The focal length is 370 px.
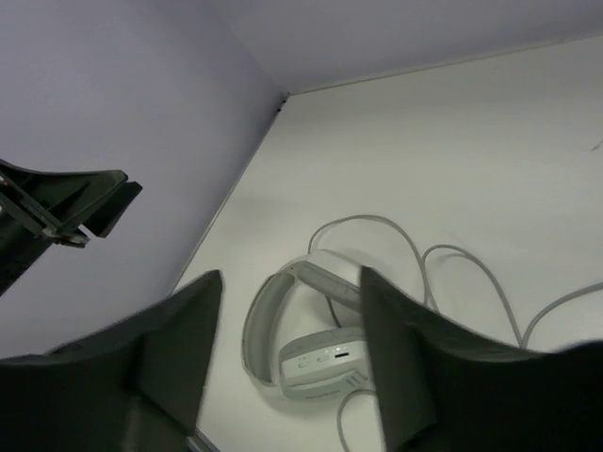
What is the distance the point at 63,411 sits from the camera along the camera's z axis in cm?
5.4

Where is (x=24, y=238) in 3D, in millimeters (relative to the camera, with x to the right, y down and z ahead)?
(-277, 10, 366)

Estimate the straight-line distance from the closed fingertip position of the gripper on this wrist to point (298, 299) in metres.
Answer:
0.414

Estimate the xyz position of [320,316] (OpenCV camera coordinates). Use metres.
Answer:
(0.024, 0.121, 0.514)

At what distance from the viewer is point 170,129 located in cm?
78.6

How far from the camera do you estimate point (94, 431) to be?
0.061 metres

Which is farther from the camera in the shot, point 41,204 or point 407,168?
point 407,168

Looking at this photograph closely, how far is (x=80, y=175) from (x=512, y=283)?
46.8 cm

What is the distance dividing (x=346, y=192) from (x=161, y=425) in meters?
0.551

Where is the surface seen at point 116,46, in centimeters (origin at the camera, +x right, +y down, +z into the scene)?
(-35.4, -34.5, 69.7)

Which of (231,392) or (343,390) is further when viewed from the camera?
(231,392)

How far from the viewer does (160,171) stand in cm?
78.7

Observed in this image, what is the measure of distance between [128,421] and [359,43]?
2.575ft

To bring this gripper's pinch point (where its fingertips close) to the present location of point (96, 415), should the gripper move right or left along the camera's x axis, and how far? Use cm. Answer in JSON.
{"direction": "left", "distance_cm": 2.8}

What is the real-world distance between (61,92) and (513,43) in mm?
765

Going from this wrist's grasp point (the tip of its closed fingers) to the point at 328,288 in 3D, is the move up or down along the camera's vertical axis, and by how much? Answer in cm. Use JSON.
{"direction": "down", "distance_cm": 4.8}

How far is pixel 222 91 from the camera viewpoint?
0.856m

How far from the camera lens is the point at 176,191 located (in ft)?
2.678

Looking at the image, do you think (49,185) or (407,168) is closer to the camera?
(49,185)

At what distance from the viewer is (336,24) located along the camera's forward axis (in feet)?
2.342

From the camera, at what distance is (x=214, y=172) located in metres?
0.869

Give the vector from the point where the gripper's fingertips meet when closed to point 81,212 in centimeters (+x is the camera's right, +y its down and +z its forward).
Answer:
(-21.7, -3.6, 22.1)

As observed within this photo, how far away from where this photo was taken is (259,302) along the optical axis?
532 mm

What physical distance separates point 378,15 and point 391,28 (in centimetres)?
3.3

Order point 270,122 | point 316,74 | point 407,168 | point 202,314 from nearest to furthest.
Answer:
point 202,314 < point 407,168 < point 316,74 < point 270,122

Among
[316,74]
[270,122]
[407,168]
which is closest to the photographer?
[407,168]

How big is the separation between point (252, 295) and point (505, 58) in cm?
54.5
